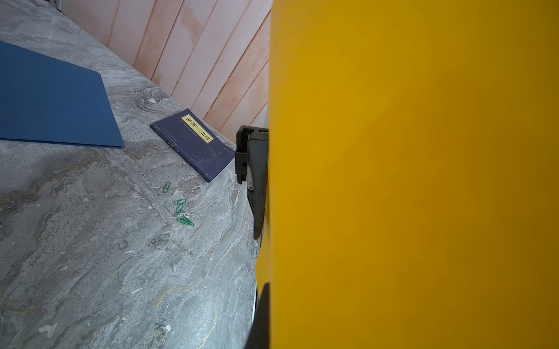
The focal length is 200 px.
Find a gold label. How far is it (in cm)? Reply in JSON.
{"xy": [197, 128], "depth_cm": 53.3}
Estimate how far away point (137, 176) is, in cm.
36.6
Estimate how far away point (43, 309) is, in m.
0.212
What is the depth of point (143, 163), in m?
0.390
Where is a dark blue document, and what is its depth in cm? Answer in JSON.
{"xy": [54, 100], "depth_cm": 34.3}
